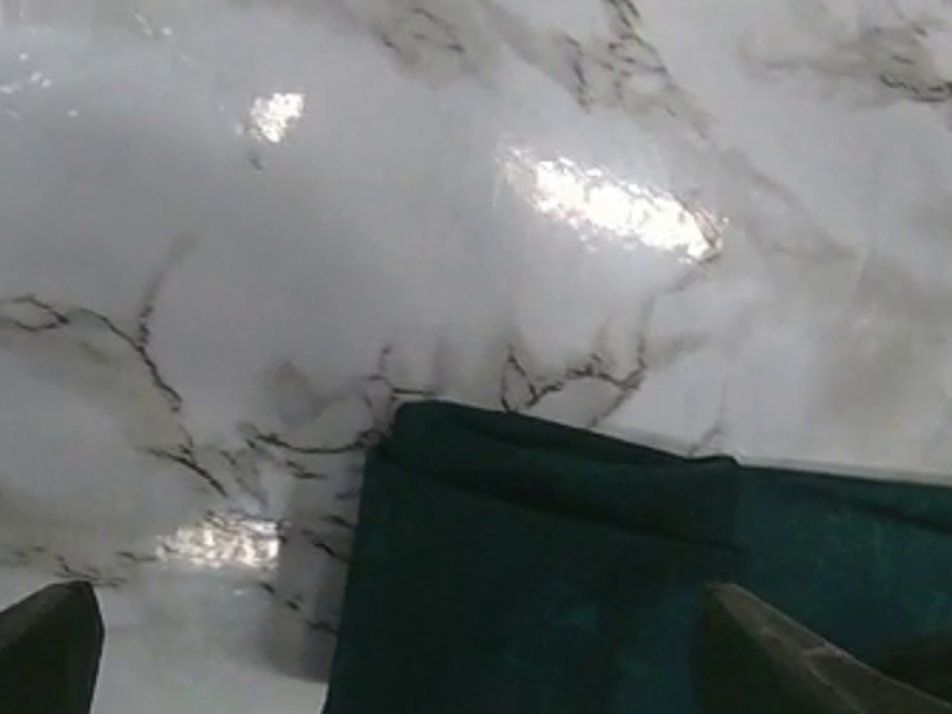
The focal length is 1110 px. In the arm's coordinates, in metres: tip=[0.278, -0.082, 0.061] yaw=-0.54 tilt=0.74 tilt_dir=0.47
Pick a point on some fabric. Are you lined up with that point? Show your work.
Fabric: pixel (536, 556)
Going straight down, the gripper lands at: (275, 513)
Error right in the image ≈ 0.032 m
Error up in the image ≈ -0.002 m
Image right, in the arm's axes = (cos(yaw), sin(yaw)) = (cos(-0.54), sin(-0.54)) = (0.858, -0.514)
Image up, in the arm's axes = (-sin(yaw), cos(yaw)) = (0.514, 0.858)
Move = error right × image right + error up × image up = 0.032 × (0.858, -0.514) + (-0.002) × (0.514, 0.858) = (0.026, -0.018) m
Goal = tip + move = (0.278, -0.082) + (0.026, -0.018) = (0.304, -0.100) m
Distance to move = √(0.026² + (-0.018)²) = 0.032 m
Lined up (within 0.02 m)? 0.032 ≥ 0.02, so no
